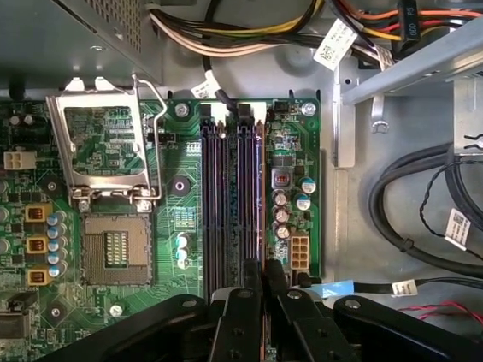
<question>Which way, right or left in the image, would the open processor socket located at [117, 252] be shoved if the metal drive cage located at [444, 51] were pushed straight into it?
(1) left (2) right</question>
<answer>1</answer>
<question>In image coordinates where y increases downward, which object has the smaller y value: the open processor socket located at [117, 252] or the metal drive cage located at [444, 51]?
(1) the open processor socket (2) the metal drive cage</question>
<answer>2</answer>
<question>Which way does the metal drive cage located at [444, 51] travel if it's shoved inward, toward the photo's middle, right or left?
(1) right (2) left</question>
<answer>2</answer>
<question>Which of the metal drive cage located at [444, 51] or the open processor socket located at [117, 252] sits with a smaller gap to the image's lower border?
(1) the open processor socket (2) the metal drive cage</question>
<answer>1</answer>
